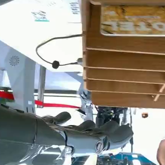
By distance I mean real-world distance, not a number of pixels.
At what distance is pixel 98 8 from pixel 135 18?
72 millimetres

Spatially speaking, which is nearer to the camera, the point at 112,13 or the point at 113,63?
the point at 112,13

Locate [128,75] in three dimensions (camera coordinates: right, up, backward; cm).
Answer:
(5.7, 0.9, -20.2)

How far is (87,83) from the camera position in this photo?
8.96 inches

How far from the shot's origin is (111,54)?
18.7 cm

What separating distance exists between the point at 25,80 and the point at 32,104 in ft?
0.756

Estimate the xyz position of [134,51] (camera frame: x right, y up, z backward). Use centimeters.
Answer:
(5.1, 3.0, -15.7)

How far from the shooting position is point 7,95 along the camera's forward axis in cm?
148.0

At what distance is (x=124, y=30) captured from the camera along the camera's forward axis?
0.099 meters

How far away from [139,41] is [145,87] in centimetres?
9.1

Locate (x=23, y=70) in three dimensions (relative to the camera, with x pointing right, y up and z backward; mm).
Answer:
(-522, 106, -1480)

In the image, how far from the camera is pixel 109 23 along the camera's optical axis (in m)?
0.105

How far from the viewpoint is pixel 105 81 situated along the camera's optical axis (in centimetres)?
23.4

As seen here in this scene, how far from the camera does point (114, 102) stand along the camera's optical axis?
25.7 centimetres

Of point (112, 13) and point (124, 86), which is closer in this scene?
point (112, 13)

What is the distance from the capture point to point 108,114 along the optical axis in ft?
7.127

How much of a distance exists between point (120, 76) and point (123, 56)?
0.027 metres

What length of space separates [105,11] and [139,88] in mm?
143

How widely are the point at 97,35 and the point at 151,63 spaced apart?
2.78 inches

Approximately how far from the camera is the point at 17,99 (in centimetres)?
146.4
